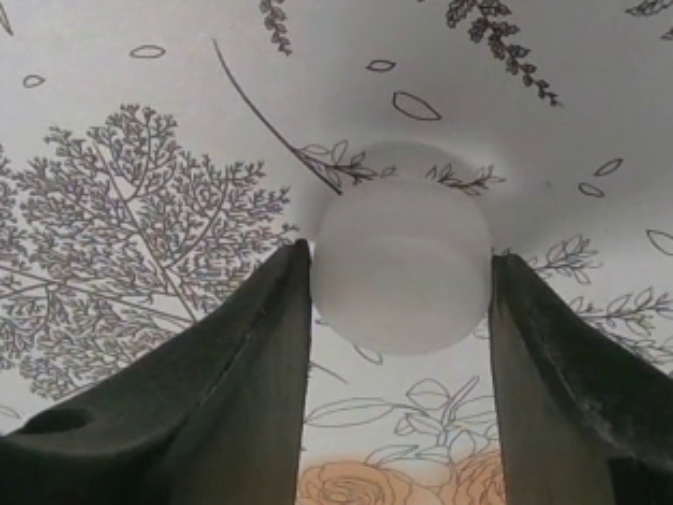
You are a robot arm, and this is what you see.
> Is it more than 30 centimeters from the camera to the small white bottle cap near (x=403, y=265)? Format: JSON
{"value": false}
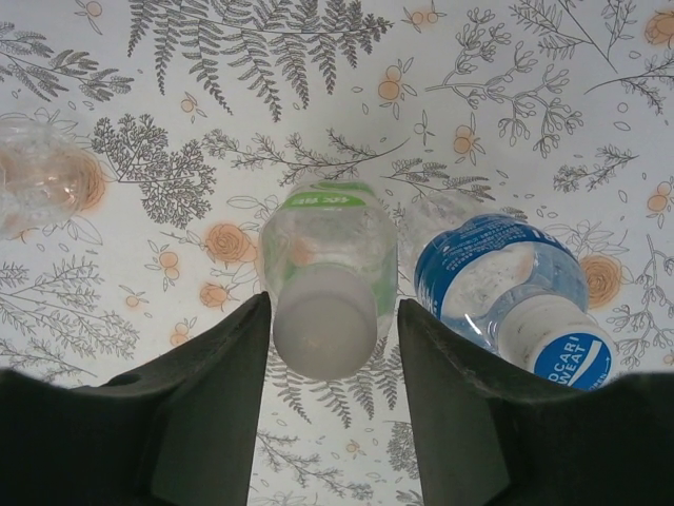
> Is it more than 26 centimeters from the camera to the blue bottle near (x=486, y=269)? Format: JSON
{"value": false}
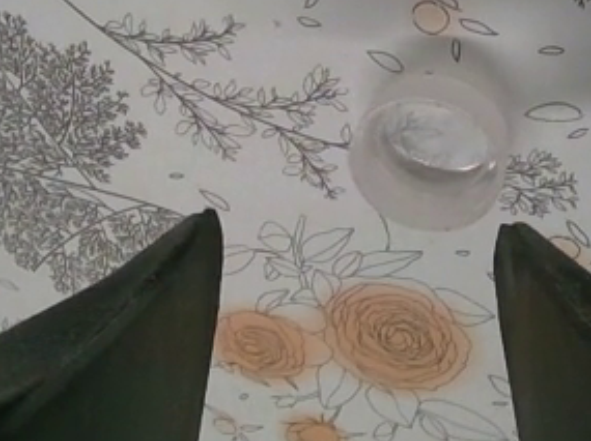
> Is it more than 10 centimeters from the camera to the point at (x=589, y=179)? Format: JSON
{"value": true}
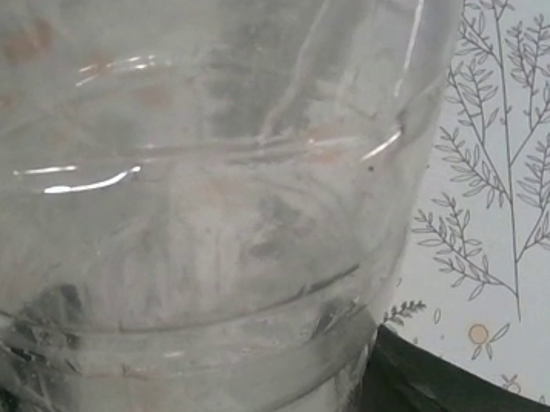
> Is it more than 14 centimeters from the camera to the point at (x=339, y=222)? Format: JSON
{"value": true}
